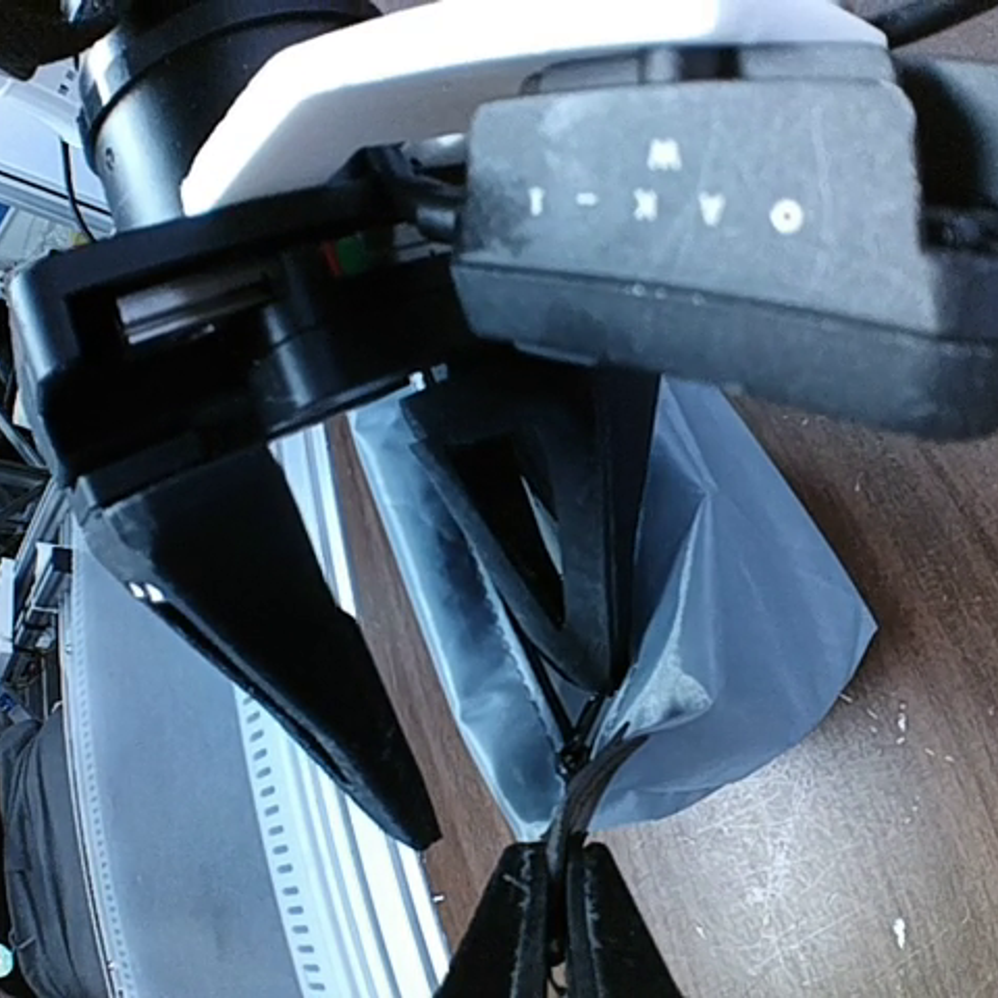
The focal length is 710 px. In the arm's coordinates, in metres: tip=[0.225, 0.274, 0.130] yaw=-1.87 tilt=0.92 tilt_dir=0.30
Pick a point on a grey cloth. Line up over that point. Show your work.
Grey cloth: at (712, 655)
Spot straight below the gripper: (805, 776)
Gap right in the picture ≈ 0.013 m (as if seen from straight overhead; perspective puts the point's pixel left of the landing spot)
Gap up in the picture ≈ 0.032 m
Picture right, in the arm's axes = (cos(yaw), sin(yaw)) = (cos(-1.87), sin(-1.87)) = (-0.295, -0.956)
Picture up, in the arm's axes = (-sin(yaw), cos(yaw)) = (0.956, -0.295)
Move = gap right * picture right + gap up * picture up = 0.013 * (-0.295, -0.956) + 0.032 * (0.956, -0.295) = (0.027, -0.022) m
New position = tip + move = (0.225, 0.274) + (0.027, -0.022) = (0.252, 0.252) m
Distance to move = sqrt(0.027^2 + (-0.022)^2) = 0.035 m
Lined up before moving (within 0.02 m)? 0.035 >= 0.02, so no
